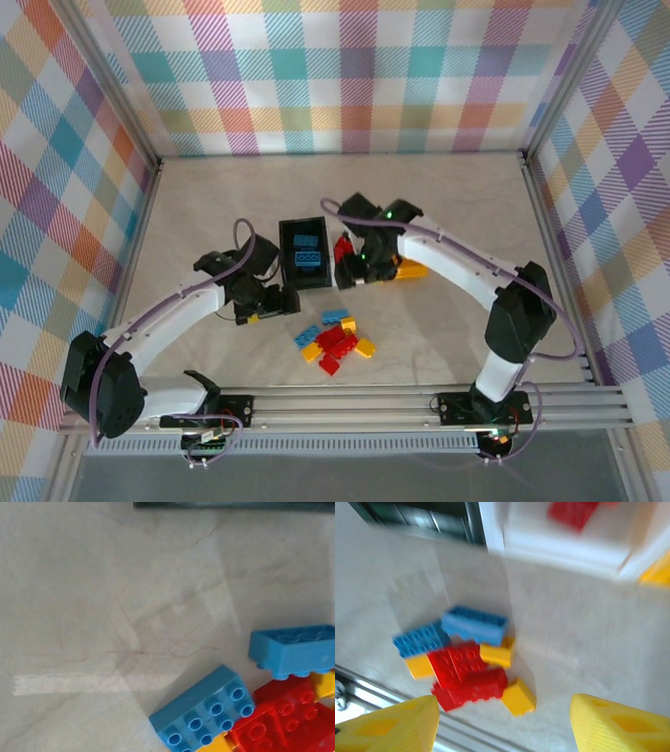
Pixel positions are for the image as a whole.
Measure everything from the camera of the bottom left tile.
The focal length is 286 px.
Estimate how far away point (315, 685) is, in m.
0.194
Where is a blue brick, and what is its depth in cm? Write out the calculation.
Pixel: (205, 711)
Edge pixels: (162, 742), (244, 684)
Size in pixels = √((244 − 162)² + (742 − 684)²) = 100 px
True size ≈ 6.3 cm
Depth = focal length × true size ÷ size in pixels = 286 × 6.3 ÷ 100 = 18.0 cm
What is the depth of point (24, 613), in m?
0.151
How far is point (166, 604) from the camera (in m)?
0.168
